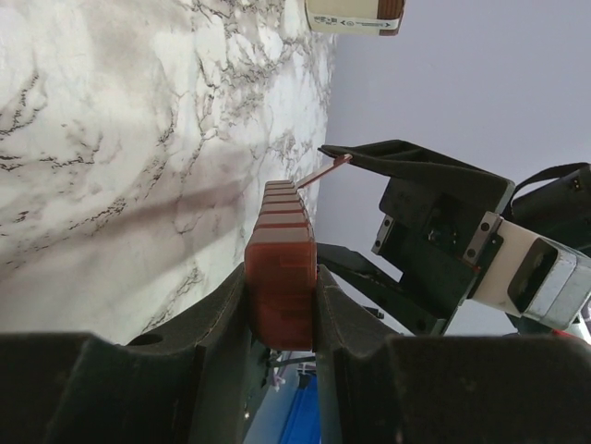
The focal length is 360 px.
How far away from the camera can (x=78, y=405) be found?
3.6 cm

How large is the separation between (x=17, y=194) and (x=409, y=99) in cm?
76.1

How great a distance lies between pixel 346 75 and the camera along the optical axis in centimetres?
76.5

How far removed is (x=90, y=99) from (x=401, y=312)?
22.5 centimetres

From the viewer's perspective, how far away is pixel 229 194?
0.280m

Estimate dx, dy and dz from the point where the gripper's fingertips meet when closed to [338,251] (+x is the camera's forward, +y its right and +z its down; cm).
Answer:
(14.8, 3.9, 0.1)

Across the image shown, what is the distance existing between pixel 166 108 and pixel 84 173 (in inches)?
2.42

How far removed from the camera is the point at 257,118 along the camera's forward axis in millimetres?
313

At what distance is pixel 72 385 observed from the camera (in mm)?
35

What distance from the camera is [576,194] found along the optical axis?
0.255 metres

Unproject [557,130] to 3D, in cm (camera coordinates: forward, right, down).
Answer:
(70.7, 51.3, -18.9)

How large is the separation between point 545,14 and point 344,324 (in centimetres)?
85.6

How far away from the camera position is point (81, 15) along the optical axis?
0.394ft

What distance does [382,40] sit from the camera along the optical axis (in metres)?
0.738

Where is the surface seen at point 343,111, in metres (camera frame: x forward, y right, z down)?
(0.782, 0.100, -0.248)

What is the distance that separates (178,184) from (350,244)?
683mm

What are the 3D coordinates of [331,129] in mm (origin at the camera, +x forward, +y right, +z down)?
(796, 73, -212)

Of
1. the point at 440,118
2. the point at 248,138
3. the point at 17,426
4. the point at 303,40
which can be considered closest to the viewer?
the point at 17,426

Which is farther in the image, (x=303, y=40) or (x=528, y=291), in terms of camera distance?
(x=303, y=40)

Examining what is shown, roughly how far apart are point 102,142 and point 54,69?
1.22 inches

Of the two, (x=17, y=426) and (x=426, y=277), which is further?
(x=426, y=277)

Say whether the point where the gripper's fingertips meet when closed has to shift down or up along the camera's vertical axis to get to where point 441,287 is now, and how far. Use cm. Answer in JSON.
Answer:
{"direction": "down", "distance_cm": 2.4}

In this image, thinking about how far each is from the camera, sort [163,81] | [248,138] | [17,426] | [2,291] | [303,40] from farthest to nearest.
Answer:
[303,40], [248,138], [163,81], [2,291], [17,426]

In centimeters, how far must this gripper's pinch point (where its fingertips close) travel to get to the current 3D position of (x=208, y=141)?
11.9

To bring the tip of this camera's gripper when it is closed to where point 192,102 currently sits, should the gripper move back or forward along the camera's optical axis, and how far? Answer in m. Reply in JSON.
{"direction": "forward", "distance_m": 0.052}

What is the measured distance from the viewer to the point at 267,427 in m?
0.606

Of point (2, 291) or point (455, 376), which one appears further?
point (2, 291)
